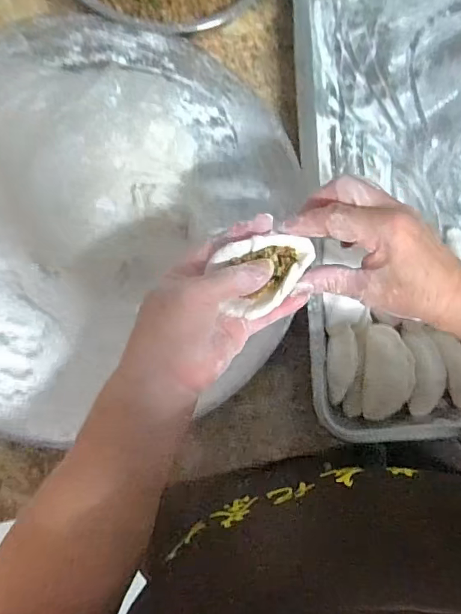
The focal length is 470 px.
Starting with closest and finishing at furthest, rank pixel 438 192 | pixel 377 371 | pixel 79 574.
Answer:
pixel 79 574
pixel 377 371
pixel 438 192

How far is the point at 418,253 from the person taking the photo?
0.30 meters

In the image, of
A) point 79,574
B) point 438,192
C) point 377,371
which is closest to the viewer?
point 79,574

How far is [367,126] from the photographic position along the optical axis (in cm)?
51.8

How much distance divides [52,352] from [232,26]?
1.279 feet

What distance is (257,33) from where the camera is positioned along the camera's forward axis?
54.7 cm

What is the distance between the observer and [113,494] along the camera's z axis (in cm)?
31.7

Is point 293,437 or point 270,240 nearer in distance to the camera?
point 270,240

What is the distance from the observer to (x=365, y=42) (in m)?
0.53

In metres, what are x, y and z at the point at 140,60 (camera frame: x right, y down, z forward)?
(-0.085, -0.246, 0.529)

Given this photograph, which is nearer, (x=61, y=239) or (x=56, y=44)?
(x=61, y=239)

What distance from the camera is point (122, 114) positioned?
0.44m

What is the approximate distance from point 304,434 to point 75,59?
43.7 cm

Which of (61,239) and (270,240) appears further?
(61,239)

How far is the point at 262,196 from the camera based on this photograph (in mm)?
510

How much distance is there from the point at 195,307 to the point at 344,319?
166 mm

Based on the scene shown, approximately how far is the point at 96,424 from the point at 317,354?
201 mm

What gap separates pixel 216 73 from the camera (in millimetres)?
493

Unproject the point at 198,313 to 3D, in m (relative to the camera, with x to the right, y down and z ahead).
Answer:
(-0.020, 0.006, 0.332)

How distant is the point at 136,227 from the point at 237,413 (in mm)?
202

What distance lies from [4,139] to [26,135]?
0.063 ft

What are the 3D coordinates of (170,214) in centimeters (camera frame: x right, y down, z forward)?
(-4.9, -8.1, 45.3)

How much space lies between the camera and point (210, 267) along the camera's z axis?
35.8 centimetres
